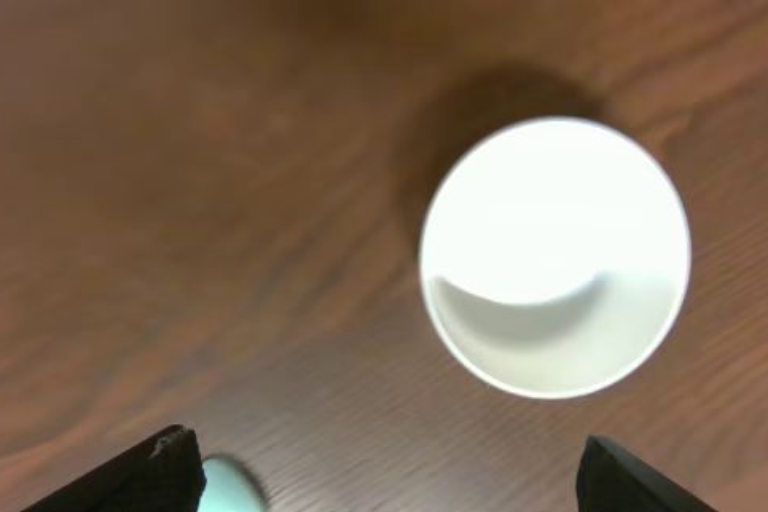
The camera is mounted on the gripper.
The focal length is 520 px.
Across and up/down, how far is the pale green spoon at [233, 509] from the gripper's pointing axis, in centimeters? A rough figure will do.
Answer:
8 cm to the left, then 14 cm down.
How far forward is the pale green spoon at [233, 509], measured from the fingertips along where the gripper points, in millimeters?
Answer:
121 mm.
